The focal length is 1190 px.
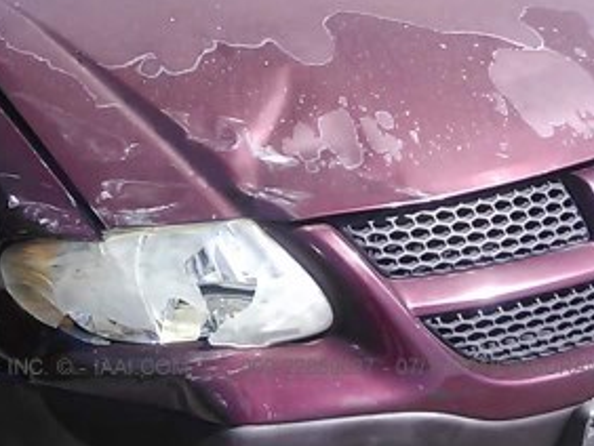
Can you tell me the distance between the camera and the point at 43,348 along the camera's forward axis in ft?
6.56

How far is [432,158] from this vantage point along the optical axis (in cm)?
203

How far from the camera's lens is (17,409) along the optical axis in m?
2.05

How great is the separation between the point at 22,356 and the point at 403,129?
2.49ft

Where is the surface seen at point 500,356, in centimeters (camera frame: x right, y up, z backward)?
(34, -22, -207)

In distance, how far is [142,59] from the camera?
217cm

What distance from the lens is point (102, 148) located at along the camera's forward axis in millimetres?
2014

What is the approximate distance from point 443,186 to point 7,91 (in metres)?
0.79

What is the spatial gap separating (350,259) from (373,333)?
126 millimetres

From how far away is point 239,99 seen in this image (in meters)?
2.10

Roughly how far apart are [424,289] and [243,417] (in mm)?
364

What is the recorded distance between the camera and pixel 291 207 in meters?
1.95

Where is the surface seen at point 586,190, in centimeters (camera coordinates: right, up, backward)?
(50, 6, -210)

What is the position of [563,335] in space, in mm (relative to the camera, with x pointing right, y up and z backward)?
(459, -192, -2115)

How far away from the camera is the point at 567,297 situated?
211cm

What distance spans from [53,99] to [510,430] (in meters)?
0.97

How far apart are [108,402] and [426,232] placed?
0.60 metres

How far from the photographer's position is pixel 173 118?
6.74 feet
